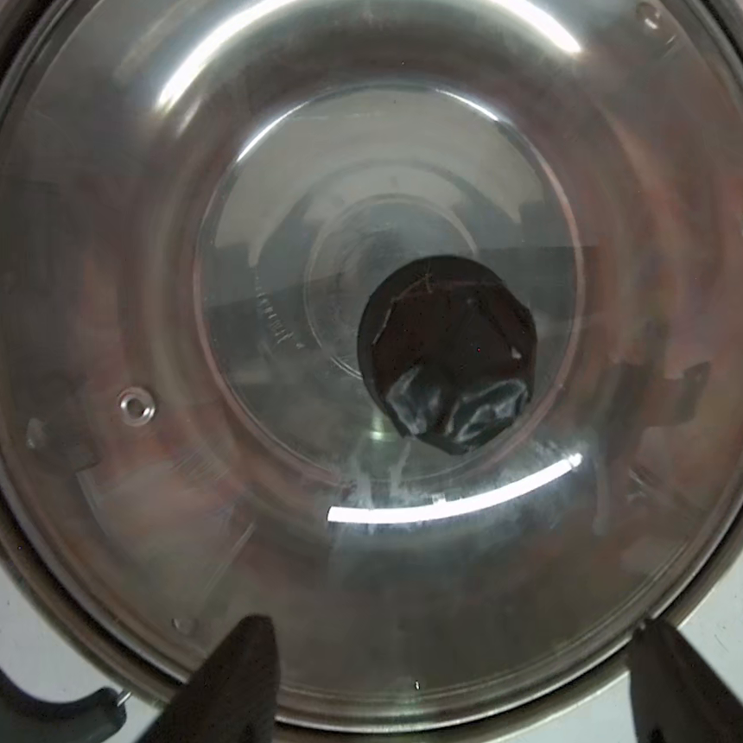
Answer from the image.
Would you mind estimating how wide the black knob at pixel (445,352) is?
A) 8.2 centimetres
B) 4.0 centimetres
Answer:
B) 4.0 centimetres
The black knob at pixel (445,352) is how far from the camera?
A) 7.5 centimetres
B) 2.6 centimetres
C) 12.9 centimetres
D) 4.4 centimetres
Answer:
C) 12.9 centimetres
